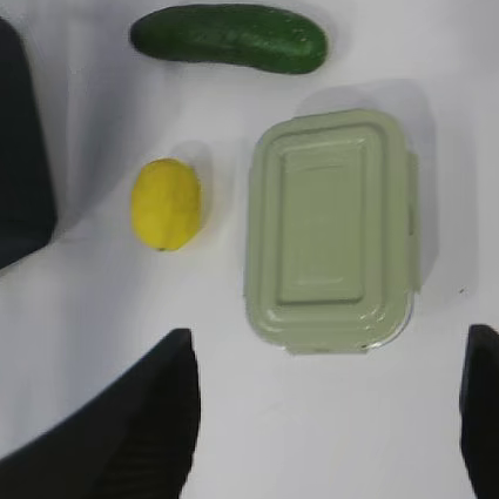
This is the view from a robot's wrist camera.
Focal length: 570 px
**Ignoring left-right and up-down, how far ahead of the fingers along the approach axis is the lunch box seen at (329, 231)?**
about 20.9cm

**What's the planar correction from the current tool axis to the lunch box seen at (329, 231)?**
0.6cm to the right; 5.9cm down

